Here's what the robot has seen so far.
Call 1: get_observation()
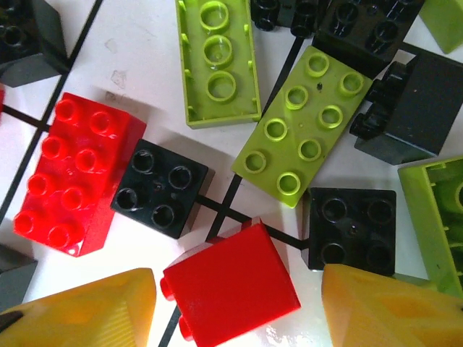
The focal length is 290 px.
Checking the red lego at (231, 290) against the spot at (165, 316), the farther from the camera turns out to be the spot at (165, 316).
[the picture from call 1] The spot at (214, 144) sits 13.2 cm from the camera.
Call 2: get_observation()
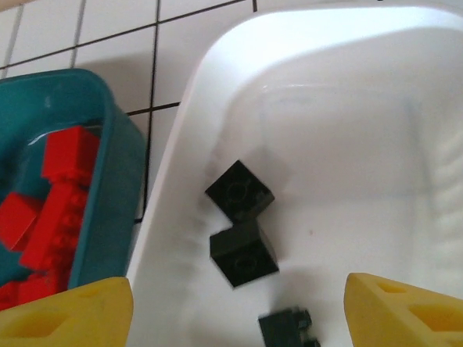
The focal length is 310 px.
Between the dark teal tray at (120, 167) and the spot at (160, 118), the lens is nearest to the dark teal tray at (120, 167).
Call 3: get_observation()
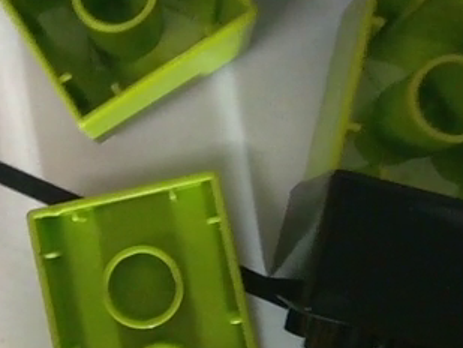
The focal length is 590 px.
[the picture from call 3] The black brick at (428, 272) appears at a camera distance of 7.9 cm.
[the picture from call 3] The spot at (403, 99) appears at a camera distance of 9.2 cm.
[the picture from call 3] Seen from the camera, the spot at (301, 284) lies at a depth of 8.3 cm.
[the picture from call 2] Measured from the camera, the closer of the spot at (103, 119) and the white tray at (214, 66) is the white tray at (214, 66).
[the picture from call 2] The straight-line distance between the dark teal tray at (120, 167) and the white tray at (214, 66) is 9.2 cm.
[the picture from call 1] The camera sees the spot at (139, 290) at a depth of 8.0 cm.
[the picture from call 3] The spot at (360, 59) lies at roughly 9.1 cm from the camera.
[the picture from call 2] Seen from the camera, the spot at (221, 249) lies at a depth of 17.6 cm.
